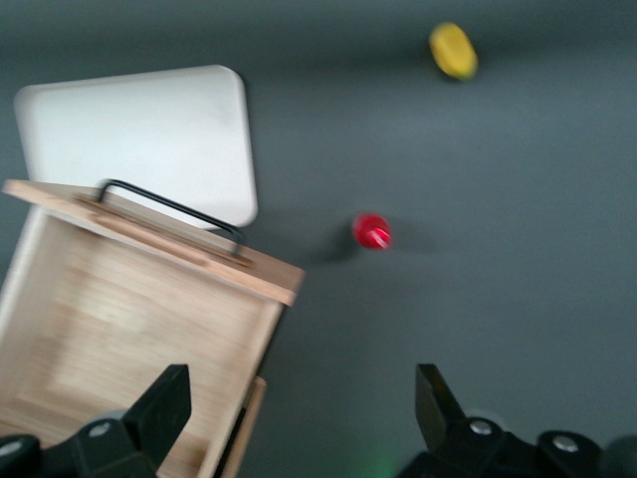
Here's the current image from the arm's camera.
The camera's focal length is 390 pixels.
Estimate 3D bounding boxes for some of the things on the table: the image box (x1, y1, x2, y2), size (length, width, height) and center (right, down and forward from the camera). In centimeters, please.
red cylindrical object: [352, 213, 392, 250], [4.9, 4.4, 15.8], [7.7, -1.7, 60.2] cm

